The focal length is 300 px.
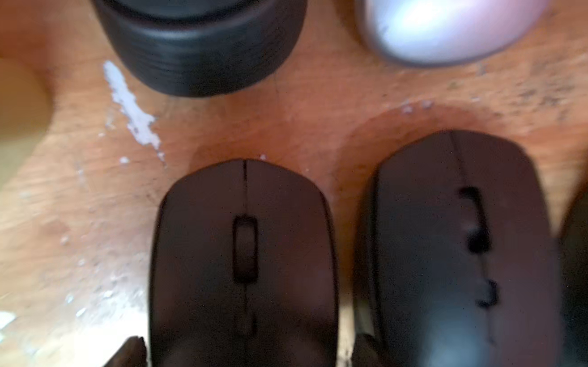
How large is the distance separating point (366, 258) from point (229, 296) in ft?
0.140

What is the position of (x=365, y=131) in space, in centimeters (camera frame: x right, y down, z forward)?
(2.4, -1.7, 10.8)

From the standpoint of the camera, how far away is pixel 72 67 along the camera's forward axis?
0.284 ft

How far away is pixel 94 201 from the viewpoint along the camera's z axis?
96 mm

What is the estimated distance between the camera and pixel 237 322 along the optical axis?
0.080 metres

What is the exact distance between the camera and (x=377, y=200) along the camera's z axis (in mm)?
94

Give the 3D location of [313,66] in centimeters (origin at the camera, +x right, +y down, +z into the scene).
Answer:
(0.6, -3.6, 10.1)

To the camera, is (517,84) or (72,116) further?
(517,84)

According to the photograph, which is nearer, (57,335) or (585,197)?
(57,335)

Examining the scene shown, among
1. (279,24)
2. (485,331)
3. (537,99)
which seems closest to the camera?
(279,24)

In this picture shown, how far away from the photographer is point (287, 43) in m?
0.082

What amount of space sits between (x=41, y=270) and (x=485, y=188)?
150 mm

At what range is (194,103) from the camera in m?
0.096

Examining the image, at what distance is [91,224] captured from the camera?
0.317 feet

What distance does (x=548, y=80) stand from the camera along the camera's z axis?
11.6cm

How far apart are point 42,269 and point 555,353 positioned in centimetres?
16.8

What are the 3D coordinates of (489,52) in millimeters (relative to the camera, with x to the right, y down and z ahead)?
(57, -36, 98)

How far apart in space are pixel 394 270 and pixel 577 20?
0.100 metres

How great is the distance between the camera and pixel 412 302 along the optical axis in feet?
0.307

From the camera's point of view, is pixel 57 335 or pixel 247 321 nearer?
pixel 247 321

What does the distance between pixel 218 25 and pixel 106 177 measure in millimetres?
63

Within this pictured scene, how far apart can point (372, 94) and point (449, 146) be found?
0.092ft

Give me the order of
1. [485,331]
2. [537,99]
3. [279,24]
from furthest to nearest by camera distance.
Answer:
[537,99]
[485,331]
[279,24]
